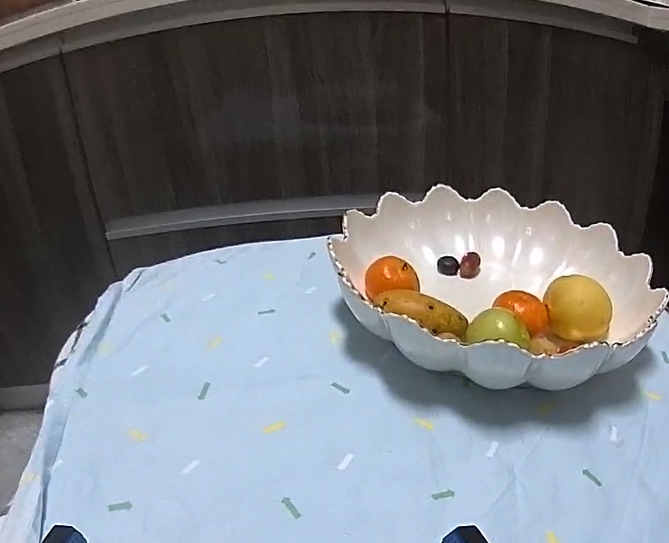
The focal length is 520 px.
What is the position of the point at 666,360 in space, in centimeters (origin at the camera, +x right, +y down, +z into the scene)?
(28.8, 5.7, 37.9)

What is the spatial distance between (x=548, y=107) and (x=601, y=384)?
1.941 feet

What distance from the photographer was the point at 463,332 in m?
0.377

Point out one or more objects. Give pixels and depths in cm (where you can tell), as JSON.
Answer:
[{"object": "pale blue patterned cloth", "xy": [271, 496], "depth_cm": 27.5}, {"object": "large yellow citrus fruit", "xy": [577, 307], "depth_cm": 37.3}, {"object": "speckled yellow-brown pear", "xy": [419, 311]}, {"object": "white scalloped ceramic bowl", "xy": [503, 360], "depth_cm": 30.2}]

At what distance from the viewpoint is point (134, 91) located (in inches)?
28.86

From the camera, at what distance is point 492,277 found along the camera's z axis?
0.495 m

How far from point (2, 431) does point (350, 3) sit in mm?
1092

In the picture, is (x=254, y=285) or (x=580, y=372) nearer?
(x=580, y=372)

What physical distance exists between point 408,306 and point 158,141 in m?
0.569

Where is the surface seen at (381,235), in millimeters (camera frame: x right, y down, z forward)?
(45, -35, 493)

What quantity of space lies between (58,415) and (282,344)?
0.182 m

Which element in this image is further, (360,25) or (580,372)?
(360,25)

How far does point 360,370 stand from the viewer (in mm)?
380

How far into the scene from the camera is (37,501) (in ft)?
0.840

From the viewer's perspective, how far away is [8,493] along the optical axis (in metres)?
0.800

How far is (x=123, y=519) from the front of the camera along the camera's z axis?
253 mm

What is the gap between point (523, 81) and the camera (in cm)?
77.9

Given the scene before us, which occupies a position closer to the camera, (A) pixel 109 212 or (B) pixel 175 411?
(B) pixel 175 411
